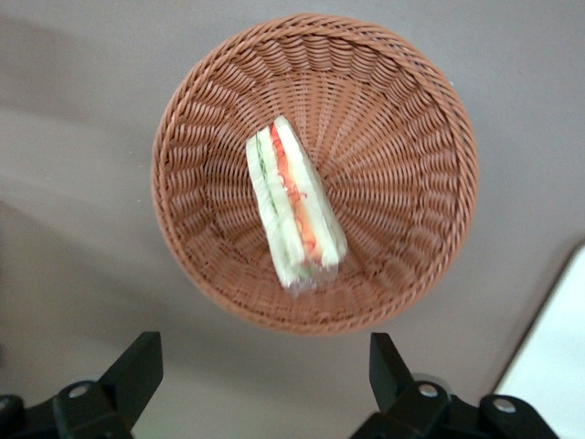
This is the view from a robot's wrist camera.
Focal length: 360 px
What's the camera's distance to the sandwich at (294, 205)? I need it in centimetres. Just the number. 28.2
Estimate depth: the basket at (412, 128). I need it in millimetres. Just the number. 335
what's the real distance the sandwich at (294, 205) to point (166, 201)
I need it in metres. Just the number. 0.130
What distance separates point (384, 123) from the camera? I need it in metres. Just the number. 0.337
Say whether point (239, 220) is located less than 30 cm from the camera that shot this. No.
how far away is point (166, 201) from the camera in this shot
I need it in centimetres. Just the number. 33.2
